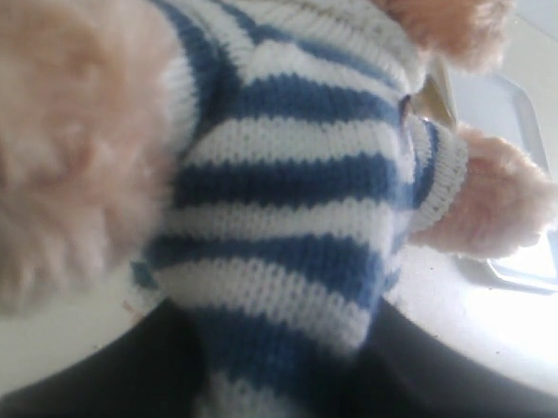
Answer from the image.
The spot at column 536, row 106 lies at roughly 63.0 cm from the camera.
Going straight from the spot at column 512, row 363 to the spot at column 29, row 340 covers 37.7 cm.
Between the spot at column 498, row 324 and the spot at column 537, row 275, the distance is 10.5 cm.
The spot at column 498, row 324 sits 41.6 cm from the camera.
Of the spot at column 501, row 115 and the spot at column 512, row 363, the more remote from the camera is the spot at column 501, row 115.
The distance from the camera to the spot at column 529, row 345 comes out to 43.6 cm.
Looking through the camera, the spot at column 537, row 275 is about 48.5 cm away.
